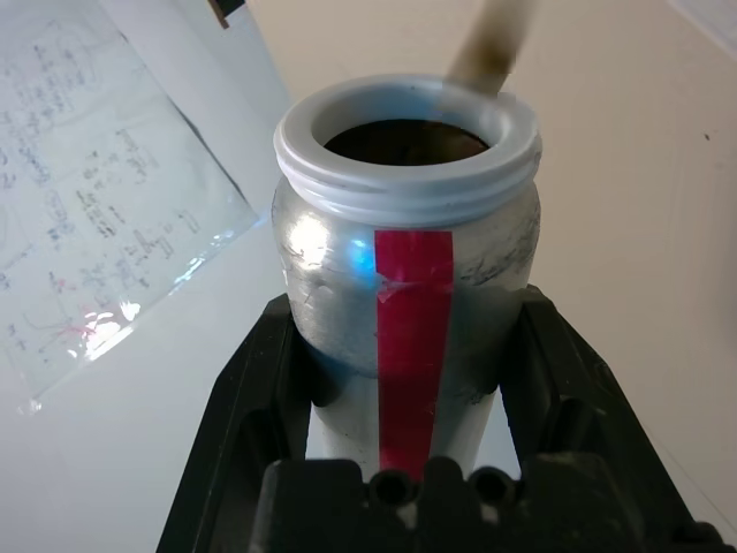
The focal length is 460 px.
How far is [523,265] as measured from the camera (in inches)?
3.27

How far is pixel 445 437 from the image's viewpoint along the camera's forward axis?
0.103 meters

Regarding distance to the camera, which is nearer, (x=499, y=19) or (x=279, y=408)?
(x=279, y=408)

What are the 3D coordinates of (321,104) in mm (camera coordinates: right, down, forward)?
(-9, -35, 90)

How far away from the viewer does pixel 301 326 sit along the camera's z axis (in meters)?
0.095

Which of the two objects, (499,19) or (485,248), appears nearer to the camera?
(485,248)

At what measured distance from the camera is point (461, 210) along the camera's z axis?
7.2 cm

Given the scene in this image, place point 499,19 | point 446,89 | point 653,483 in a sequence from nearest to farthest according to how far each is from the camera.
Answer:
point 653,483 → point 446,89 → point 499,19

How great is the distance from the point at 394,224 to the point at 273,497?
44 mm

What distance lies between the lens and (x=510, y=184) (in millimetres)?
74

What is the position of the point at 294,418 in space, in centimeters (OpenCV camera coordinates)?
(-1.5, 2.8, 9.0)

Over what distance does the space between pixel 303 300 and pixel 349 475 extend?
1.40 inches

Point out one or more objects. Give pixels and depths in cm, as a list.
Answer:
- bottle (405, 264): 7.3 cm

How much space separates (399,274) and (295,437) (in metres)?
0.041

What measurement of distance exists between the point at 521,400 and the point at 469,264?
0.036m

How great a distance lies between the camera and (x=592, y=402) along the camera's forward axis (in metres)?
0.076

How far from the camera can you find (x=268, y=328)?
0.097 meters

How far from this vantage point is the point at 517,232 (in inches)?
3.09
